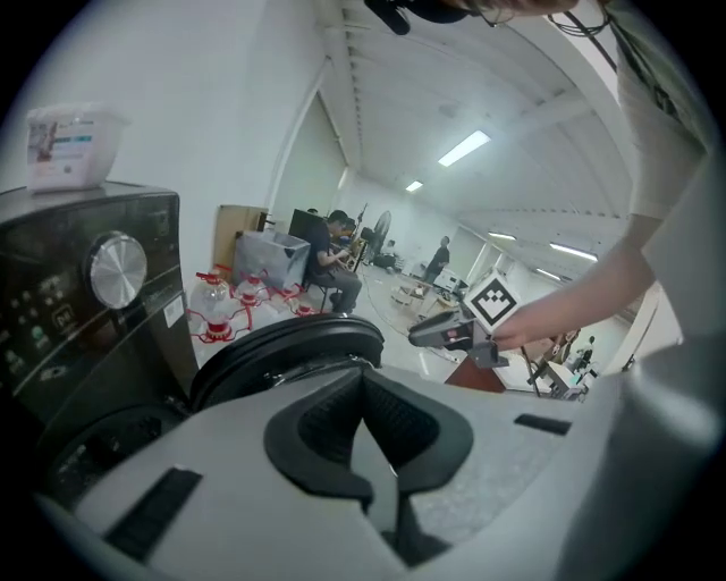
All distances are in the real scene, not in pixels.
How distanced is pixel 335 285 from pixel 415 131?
2854 mm

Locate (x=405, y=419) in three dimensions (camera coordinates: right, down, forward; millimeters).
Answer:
(21, 62, 68)

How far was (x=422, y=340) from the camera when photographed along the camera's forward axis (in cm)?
28.3

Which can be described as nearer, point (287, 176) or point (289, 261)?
point (289, 261)

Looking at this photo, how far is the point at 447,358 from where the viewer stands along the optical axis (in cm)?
220.8

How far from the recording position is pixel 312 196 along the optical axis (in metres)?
3.016

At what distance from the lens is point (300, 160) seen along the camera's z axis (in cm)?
197.7

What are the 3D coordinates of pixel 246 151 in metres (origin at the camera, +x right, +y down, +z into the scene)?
(-0.832, -0.986, 0.903)

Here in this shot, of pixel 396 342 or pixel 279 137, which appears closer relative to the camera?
pixel 279 137

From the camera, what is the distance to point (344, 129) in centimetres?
254.3

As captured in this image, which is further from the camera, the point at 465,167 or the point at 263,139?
the point at 465,167

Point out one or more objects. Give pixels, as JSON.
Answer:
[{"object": "door", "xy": [288, 347]}]

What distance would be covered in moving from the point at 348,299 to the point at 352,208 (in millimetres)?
4099

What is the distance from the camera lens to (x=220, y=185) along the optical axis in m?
0.844

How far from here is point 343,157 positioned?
3776 mm

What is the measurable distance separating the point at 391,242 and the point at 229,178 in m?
5.014

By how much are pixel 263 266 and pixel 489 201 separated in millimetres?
4995

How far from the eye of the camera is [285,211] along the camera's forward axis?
7.447 feet
